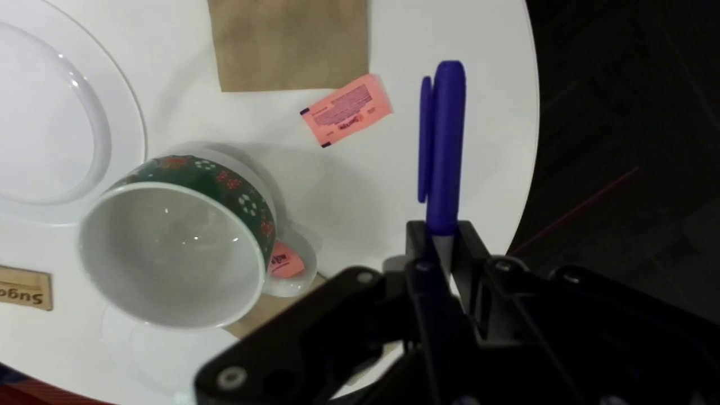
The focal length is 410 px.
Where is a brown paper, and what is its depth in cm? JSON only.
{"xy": [291, 43], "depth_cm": 28.8}
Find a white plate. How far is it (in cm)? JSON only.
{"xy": [71, 121], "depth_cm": 30.8}
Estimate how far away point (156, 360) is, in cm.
42.8
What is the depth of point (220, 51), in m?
0.290
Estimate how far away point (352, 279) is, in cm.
11.9
